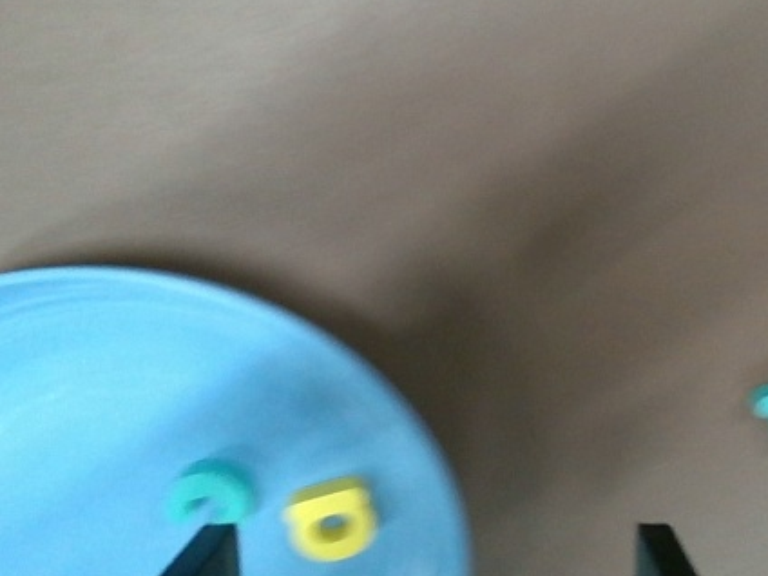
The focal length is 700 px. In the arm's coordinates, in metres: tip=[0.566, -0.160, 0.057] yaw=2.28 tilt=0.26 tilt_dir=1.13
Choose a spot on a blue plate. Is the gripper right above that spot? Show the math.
Blue plate: pixel (66, 393)
Spot straight below the gripper: (432, 443)
Error right in the picture ~ -0.106 m
Error up in the picture ~ 0.015 m
Picture right, in the arm's axes = (cos(yaw), sin(yaw)) = (cos(2.28), sin(2.28)) = (-0.651, 0.759)
Picture up, in the arm's axes = (-sin(yaw), cos(yaw)) = (-0.759, -0.651)
Move = error right * picture right + error up * picture up = -0.106 * (-0.651, 0.759) + 0.015 * (-0.759, -0.651) = (0.058, -0.090) m
Target = tip + move = (0.566, -0.160) + (0.058, -0.090) = (0.624, -0.250) m
Distance to move = sqrt(0.058**2 + (-0.090)**2) = 0.107 m
Lined up (within 0.02 m)? 0.107 >= 0.02, so no
